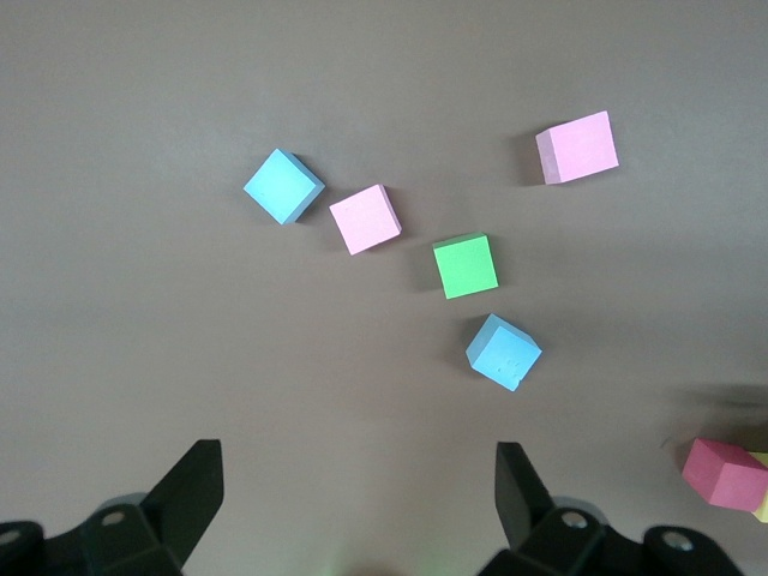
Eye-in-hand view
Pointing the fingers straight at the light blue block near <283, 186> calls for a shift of 0.11 m left and 0.15 m up.
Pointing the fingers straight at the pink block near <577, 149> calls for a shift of 0.21 m right and 0.19 m up.
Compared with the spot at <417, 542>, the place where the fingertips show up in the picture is higher.
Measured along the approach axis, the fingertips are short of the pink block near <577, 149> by 0.35 m.
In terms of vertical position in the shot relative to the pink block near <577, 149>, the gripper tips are further down.
